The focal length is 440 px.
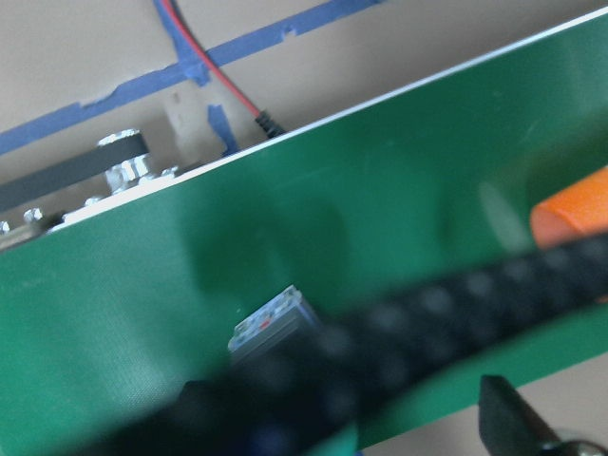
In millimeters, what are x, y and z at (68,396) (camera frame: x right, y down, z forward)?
(-107, 75, 197)

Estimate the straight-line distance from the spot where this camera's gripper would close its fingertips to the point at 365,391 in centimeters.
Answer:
1.1

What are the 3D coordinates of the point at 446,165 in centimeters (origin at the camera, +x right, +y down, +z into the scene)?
(5.8, -2.7, 18.5)

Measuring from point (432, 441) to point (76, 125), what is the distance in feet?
0.984

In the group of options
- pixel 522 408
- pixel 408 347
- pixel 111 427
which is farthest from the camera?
pixel 111 427

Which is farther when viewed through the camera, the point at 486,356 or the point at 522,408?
the point at 486,356

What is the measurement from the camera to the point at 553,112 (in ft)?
0.601

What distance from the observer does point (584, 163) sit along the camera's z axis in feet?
0.623

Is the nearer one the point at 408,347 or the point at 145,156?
the point at 408,347

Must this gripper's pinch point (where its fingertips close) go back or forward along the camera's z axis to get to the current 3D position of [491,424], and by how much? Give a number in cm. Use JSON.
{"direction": "back", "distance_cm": 2.5}

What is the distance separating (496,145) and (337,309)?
97mm

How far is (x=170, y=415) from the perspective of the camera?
0.403 ft

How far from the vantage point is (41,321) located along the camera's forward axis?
187 mm

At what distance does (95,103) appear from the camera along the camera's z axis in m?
0.234

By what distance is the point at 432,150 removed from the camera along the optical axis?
18.3 centimetres

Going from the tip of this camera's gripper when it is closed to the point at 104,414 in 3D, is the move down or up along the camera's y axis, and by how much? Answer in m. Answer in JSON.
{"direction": "down", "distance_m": 0.027}

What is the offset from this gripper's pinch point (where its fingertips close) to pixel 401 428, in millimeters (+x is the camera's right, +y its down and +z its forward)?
(33, 38, 50)

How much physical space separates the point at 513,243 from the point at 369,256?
0.065 meters

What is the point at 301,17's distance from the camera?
232 millimetres

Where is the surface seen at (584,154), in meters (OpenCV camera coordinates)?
(0.120, -0.032, 0.189)

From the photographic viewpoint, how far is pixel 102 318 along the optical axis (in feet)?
0.621

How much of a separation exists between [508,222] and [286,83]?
134 mm

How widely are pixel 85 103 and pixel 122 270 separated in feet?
0.347

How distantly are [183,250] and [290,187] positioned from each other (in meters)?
0.052

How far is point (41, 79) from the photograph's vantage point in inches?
9.04

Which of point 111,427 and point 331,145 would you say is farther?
point 111,427

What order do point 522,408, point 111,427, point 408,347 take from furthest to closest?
point 111,427, point 408,347, point 522,408
